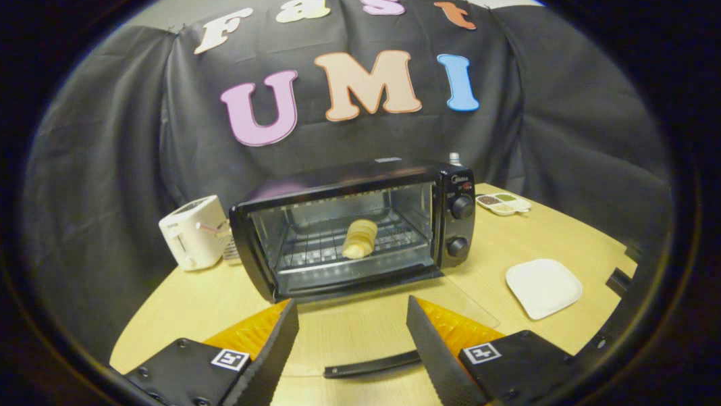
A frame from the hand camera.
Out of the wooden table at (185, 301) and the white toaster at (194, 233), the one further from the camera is the white toaster.
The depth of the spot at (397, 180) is 26.5 centimetres.
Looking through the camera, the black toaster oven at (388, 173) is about 28.5 centimetres away.
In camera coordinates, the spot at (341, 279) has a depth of 32.4 centimetres.
